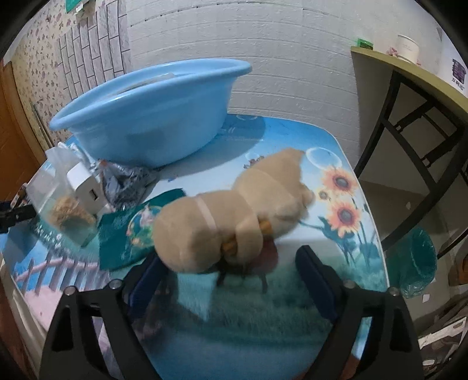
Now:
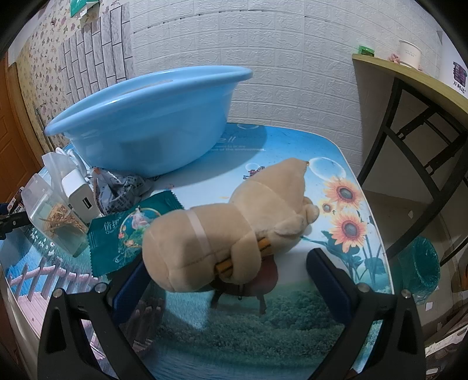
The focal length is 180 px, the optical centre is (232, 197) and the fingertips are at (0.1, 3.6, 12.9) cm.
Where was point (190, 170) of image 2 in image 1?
[193, 160]
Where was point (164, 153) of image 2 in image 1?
[168, 144]
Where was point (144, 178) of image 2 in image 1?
[150, 168]
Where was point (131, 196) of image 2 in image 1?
[137, 186]
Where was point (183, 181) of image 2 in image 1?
[187, 171]
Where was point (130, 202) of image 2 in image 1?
[137, 192]
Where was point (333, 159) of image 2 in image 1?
[330, 149]
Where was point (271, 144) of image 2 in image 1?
[269, 135]
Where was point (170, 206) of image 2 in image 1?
[176, 195]
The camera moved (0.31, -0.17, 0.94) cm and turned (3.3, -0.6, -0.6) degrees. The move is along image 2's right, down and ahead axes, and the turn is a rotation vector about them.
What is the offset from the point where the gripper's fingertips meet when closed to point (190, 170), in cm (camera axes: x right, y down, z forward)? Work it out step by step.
Match in image 1: (193, 160)
Lens distortion: small
Corrected for the turn = (193, 160) rotated by (-3.3, 0.6, 0.6) degrees = (196, 170)
Parallax in x = 196 - 190 = 6 px, too small to triangulate
Depth ≈ 18.6 cm
Right of the camera = (x - centre x) · depth / focal length = (190 - 232) · 18.6 / 180 = -4.3 cm
Down from the camera = (y - centre y) · depth / focal length = (170 - 197) · 18.6 / 180 = -2.8 cm
Offset = (right, down, depth) - fingertips = (-4.3, -2.8, 18.6) - (0.1, 3.6, 12.9) = (-4.4, -6.4, 5.7) cm
Is that point where the fingertips would close? no
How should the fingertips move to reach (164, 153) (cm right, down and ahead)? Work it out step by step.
Match in image 1: (168, 144)
Lens distortion: small
Corrected for the turn = (168, 144) rotated by (-3.3, 0.6, 0.6) degrees = (172, 155)
Parallax in x = 172 - 164 = 8 px, too small to triangulate
Depth ≈ 14.6 cm
Right of the camera ≈ -5.9 cm
Down from the camera ≈ -3.8 cm
Offset = (right, down, depth) - fingertips = (-5.9, -3.8, 14.6) - (0.1, 3.6, 12.9) = (-6.0, -7.4, 1.7) cm
Is that point where the fingertips would close? no
